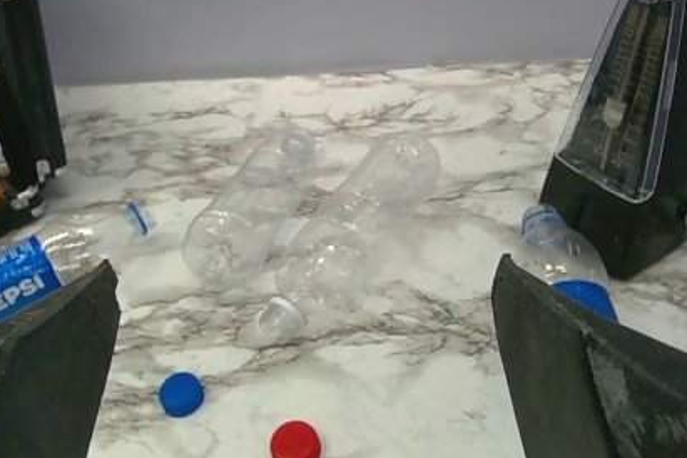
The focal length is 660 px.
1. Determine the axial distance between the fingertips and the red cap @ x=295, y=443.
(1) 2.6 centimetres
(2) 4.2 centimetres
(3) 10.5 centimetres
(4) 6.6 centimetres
(4) 6.6 centimetres
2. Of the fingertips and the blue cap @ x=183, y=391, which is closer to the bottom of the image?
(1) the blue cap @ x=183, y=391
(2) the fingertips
(1) the blue cap @ x=183, y=391
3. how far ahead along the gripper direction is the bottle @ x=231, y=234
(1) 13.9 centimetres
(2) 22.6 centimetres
(2) 22.6 centimetres
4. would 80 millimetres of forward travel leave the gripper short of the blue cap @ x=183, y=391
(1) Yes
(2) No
(1) Yes
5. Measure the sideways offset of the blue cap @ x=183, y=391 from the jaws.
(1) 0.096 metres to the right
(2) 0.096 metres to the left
(2) 0.096 metres to the left
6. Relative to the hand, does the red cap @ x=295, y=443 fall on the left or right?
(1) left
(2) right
(1) left
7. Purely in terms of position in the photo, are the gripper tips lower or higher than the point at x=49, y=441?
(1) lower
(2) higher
(2) higher
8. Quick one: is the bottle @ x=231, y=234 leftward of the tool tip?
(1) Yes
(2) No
(1) Yes
